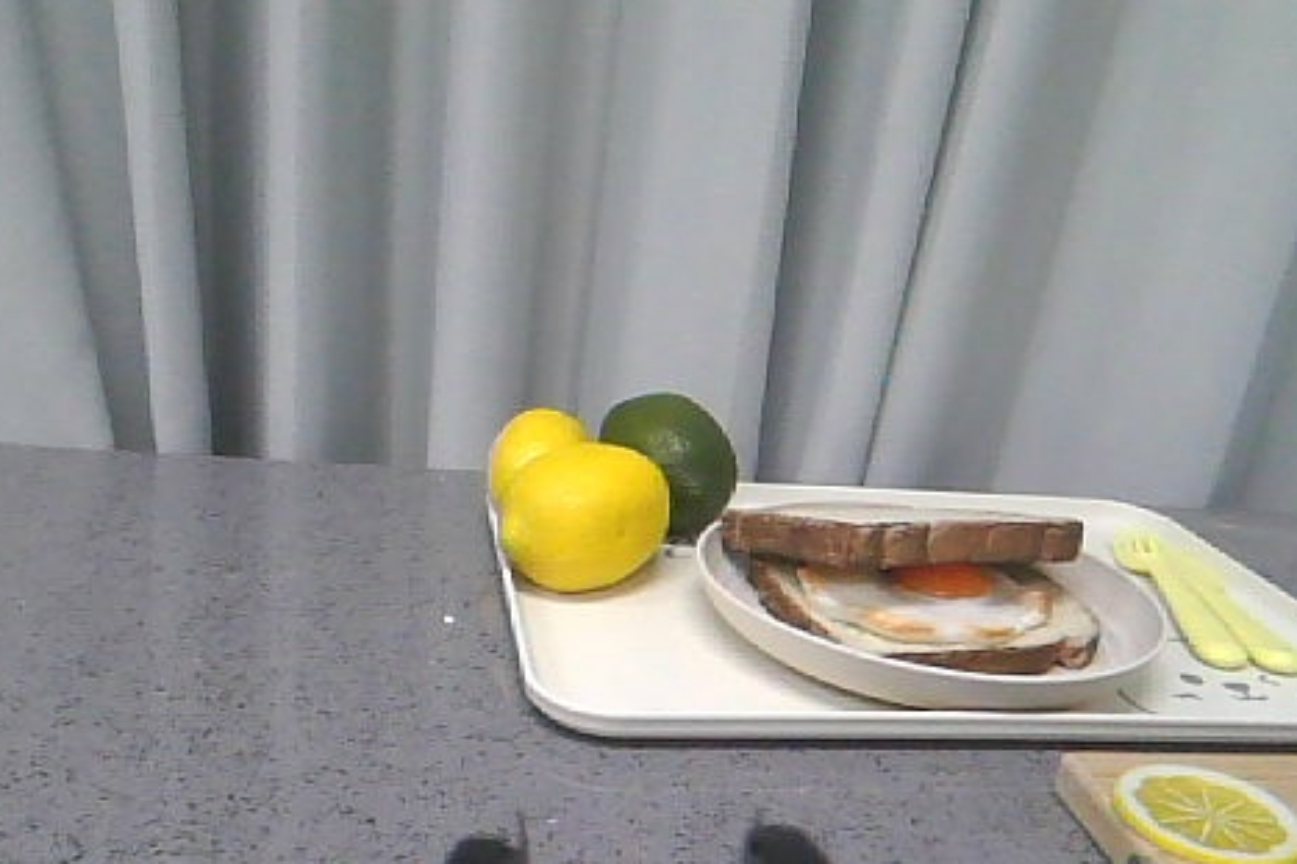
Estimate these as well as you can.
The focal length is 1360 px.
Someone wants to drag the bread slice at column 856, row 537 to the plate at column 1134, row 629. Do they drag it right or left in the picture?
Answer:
Right.
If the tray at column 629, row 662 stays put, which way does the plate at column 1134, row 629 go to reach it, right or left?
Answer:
Left.
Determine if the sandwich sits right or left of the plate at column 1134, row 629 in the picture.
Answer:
Left.
